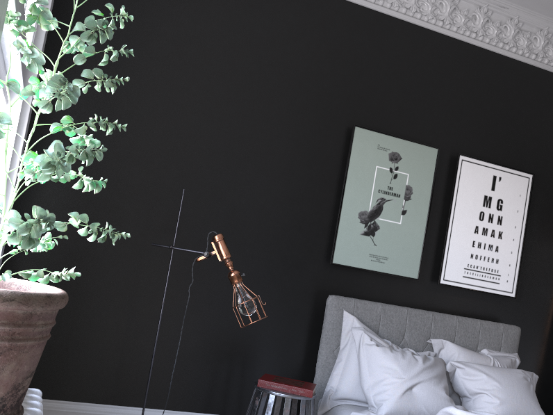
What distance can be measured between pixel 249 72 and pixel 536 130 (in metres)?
2.63

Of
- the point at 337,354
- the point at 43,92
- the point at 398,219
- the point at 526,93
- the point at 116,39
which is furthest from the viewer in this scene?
the point at 526,93

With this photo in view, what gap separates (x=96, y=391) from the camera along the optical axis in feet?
13.1

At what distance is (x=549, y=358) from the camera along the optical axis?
5395mm

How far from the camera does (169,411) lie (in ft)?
13.7

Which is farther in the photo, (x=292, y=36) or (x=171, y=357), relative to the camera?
(x=292, y=36)

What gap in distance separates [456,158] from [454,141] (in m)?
0.14

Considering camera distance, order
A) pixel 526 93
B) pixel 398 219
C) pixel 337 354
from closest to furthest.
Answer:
pixel 337 354
pixel 398 219
pixel 526 93

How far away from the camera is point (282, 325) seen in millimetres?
4499

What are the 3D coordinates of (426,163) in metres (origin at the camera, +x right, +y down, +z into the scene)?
(1.19, -0.35, 4.94)

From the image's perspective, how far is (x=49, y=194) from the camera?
3946mm

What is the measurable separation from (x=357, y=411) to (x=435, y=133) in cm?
232

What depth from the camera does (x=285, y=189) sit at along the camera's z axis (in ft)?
14.9

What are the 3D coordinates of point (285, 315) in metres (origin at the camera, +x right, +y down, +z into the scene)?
(0.06, 0.79, 4.51)

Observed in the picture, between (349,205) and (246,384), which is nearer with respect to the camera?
(246,384)

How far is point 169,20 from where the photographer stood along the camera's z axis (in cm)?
428

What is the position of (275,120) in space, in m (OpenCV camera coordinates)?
(-0.01, -0.63, 4.54)

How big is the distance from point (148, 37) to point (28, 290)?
307cm

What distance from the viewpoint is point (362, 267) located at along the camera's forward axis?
4.70 meters

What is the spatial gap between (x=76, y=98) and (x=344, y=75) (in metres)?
3.72

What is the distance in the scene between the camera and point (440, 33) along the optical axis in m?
5.09

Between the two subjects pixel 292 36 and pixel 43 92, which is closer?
pixel 43 92

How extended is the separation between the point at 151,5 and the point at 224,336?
7.69ft
